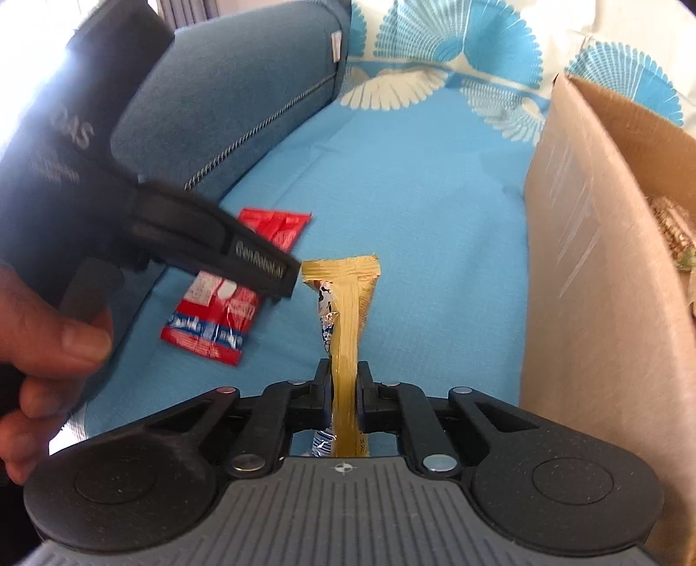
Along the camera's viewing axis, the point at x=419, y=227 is 254 mm out.
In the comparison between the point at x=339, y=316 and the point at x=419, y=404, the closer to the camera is the point at x=419, y=404.
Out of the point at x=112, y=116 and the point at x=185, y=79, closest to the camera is the point at x=112, y=116.
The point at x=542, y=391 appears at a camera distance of 138 mm.
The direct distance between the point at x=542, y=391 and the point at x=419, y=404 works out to 101 mm.
